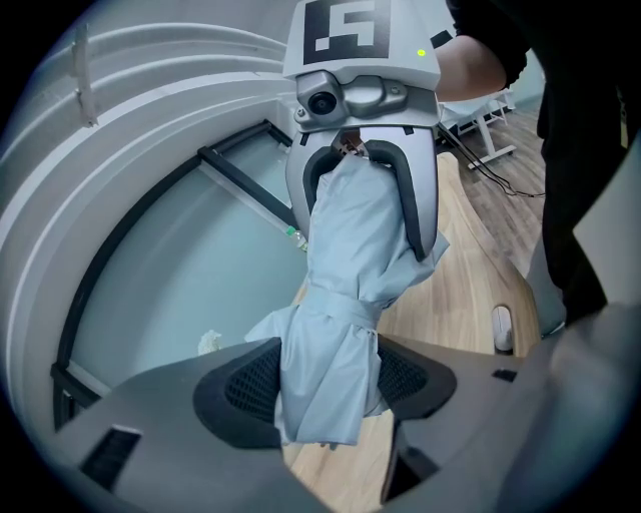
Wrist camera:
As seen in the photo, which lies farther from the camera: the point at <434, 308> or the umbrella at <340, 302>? point at <434, 308>
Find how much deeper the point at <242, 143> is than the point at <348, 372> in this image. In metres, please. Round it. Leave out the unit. 0.96
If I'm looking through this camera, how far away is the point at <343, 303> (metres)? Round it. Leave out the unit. 0.08
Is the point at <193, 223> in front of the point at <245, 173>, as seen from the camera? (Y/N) Y.
